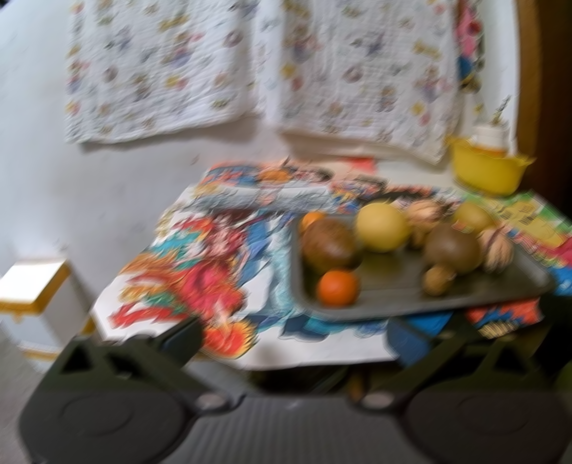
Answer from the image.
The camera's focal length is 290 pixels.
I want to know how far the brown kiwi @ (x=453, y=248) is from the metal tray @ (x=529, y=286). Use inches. 4.2 inches
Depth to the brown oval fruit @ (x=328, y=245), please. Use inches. 9.6 inches
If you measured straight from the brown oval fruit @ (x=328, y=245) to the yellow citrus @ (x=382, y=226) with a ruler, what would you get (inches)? 3.3 inches
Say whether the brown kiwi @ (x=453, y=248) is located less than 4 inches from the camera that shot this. No
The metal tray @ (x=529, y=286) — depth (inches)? 8.4 inches
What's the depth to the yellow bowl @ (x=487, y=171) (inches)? 18.5 inches
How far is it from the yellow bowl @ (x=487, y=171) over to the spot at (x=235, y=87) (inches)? 21.8 inches
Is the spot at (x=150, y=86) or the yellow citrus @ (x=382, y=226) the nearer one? The yellow citrus @ (x=382, y=226)
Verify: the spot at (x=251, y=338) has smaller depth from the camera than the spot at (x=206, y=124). Yes
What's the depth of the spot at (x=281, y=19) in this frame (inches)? 17.3 inches
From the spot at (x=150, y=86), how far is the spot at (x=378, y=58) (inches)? 20.1 inches
